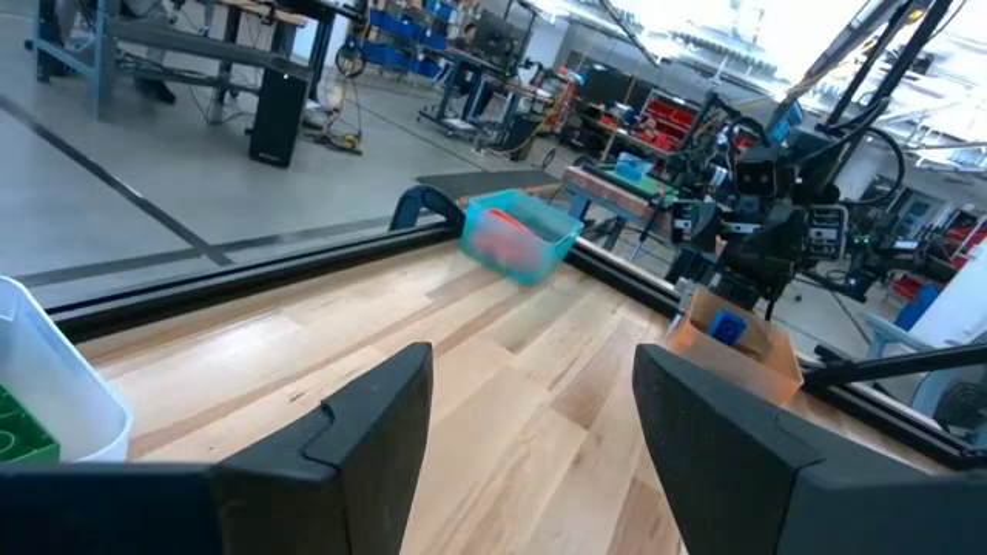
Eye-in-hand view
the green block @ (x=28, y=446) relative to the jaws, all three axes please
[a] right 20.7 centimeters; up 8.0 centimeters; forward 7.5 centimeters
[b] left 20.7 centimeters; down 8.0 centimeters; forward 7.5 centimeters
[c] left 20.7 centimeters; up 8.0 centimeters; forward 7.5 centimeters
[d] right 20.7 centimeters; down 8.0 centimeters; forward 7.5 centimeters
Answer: b
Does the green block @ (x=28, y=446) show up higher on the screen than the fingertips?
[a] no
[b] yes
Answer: a
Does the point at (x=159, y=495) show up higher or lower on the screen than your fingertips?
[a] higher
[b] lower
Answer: b
